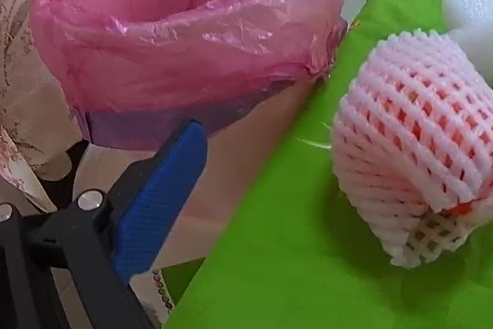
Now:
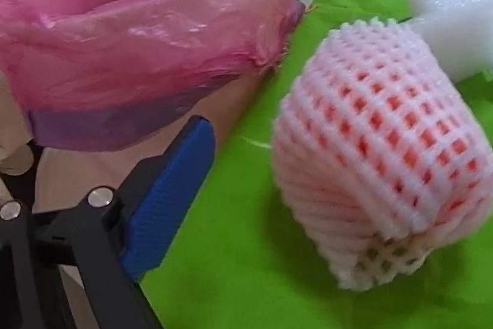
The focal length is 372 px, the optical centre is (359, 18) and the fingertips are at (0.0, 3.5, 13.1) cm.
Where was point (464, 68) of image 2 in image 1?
out of view
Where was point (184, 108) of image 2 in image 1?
[244, 110]
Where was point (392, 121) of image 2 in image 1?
[441, 108]
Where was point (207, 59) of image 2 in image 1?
[269, 66]
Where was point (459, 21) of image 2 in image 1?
[491, 33]
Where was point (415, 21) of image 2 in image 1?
[453, 32]
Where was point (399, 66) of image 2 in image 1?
[444, 66]
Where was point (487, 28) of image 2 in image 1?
out of view
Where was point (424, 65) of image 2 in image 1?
[463, 67]
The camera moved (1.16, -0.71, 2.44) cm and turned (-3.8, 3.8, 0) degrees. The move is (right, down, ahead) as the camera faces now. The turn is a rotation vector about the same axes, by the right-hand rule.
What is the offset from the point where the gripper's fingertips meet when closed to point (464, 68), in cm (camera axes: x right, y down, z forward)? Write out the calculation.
Same point in image 1: out of view, so can't triangulate
Estimated depth ≈ 20.8 cm
Right of the camera ≈ 6.1 cm
Down from the camera ≈ 2.9 cm
From the fingertips = (right, down, depth) − fingertips = (6.1, 2.9, 20.8) − (0.0, 3.5, 13.1) = (6.1, -0.6, 7.7) cm
Would closing now pinch that exact spot? no
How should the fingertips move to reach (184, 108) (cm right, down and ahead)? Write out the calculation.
Same point in image 1: (244, 110)
Lens distortion: too large to triangulate
Estimated depth ≈ 16.8 cm
Right of the camera ≈ -8.8 cm
Down from the camera ≈ 4.6 cm
From the fingertips = (right, down, depth) − fingertips = (-8.8, 4.6, 16.8) − (0.0, 3.5, 13.1) = (-8.8, 1.1, 3.7) cm
Would closing now pinch that exact spot? no
